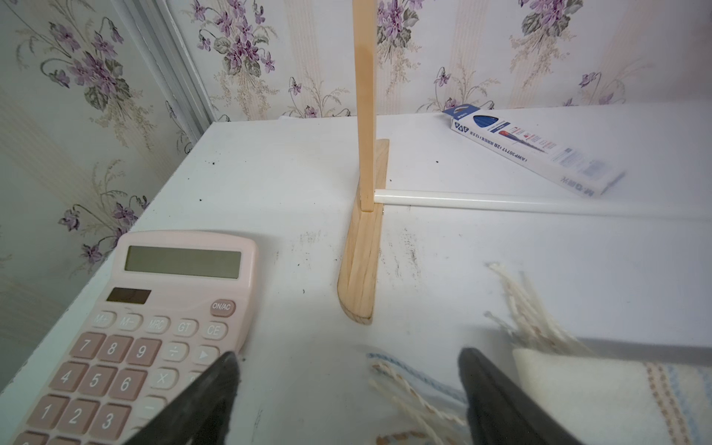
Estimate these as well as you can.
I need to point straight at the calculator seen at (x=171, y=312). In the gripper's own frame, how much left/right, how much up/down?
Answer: 5.0 in to the left / 1.9 in down
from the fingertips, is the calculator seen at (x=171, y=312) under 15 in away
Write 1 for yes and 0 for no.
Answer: 1
